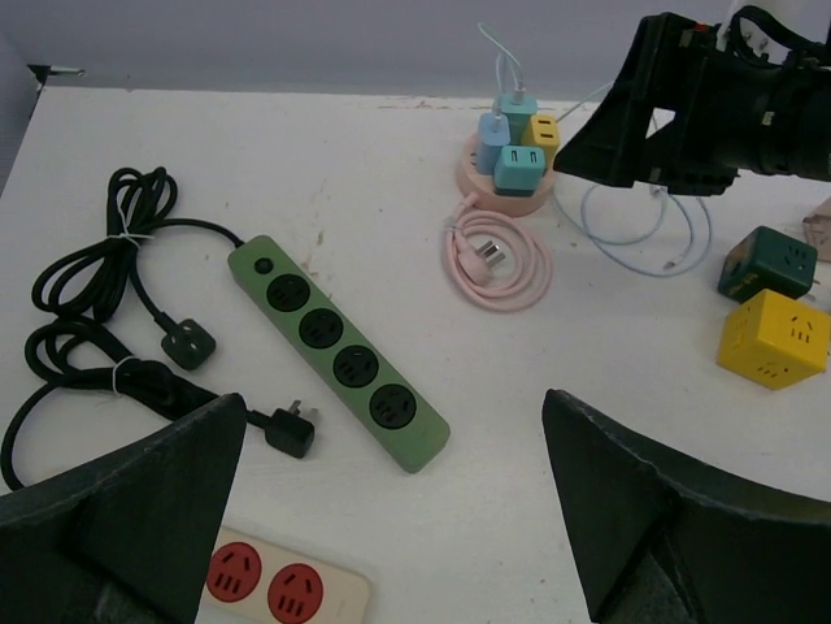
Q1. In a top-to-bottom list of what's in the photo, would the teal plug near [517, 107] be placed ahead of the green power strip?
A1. yes

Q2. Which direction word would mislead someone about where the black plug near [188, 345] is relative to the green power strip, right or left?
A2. right

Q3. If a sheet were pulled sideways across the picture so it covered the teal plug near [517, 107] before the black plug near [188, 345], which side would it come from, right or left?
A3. right

